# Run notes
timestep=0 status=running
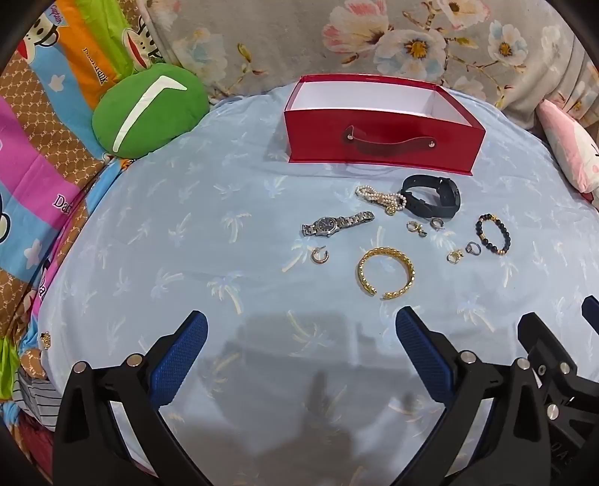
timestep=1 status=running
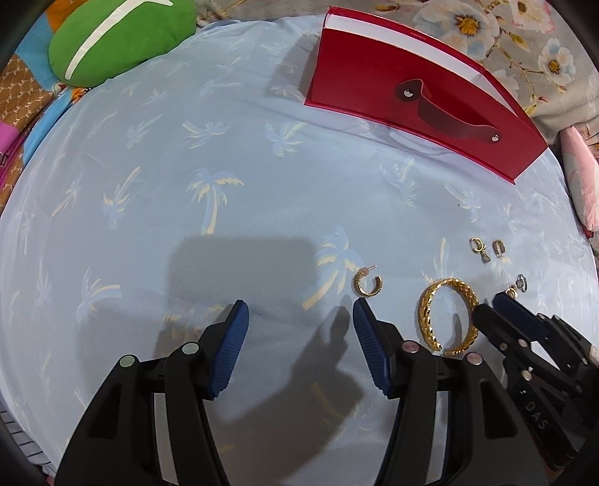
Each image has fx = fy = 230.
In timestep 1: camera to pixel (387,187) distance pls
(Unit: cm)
The depth is 17.6 cm.

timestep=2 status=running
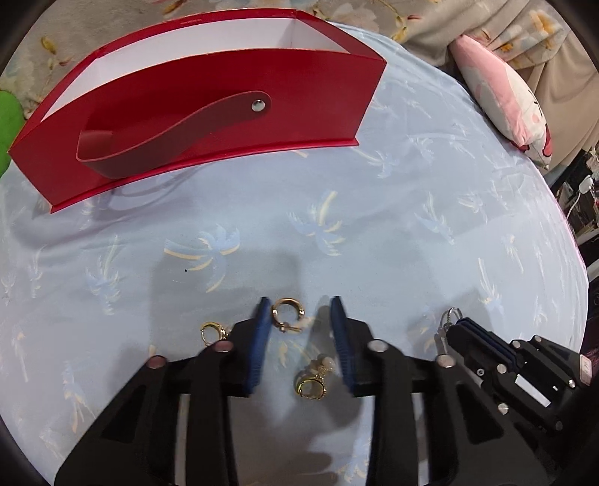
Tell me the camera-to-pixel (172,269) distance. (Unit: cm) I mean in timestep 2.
About 12.9 cm from the camera.

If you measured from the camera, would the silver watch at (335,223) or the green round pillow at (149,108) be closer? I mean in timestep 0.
The closer one is the silver watch.

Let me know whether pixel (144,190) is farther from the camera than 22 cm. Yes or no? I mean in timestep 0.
Yes.

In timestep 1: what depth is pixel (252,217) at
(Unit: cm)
That's 15.1 cm.

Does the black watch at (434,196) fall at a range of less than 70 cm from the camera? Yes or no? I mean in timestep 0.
Yes.

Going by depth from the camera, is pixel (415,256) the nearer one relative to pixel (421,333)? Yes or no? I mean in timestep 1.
No.

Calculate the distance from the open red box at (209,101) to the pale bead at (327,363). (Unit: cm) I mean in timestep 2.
Estimated: 18.1 cm.

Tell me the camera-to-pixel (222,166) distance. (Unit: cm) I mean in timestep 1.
Depth: 16.7 cm.

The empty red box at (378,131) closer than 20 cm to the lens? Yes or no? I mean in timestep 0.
No.

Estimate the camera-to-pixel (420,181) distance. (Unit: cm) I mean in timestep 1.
About 18.5 cm from the camera.

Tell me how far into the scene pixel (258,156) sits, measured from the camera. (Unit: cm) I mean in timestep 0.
39.0 cm.

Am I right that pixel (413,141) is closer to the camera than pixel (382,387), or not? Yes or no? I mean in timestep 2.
No.

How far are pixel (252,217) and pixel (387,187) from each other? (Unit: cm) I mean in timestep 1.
About 11.0 cm apart.

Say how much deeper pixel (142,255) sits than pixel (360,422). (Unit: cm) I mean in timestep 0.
13.7 cm behind.

